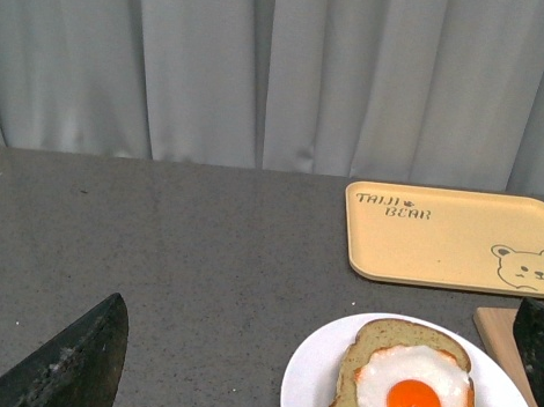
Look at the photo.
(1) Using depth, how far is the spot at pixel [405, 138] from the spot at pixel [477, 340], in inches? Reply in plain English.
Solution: From the spot at pixel [405, 138] to the spot at pixel [477, 340] it is 13.3 in.
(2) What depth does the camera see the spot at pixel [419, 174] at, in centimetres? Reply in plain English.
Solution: The camera is separated from the spot at pixel [419, 174] by 73.9 cm.
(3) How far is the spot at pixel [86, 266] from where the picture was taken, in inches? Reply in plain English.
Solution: The distance from the camera to the spot at pixel [86, 266] is 20.9 in.
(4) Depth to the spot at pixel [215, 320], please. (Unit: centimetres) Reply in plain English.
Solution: The z-distance from the camera to the spot at pixel [215, 320] is 46.7 cm.
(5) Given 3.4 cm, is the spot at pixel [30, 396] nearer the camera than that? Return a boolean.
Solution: false
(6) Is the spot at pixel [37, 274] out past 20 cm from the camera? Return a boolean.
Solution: true
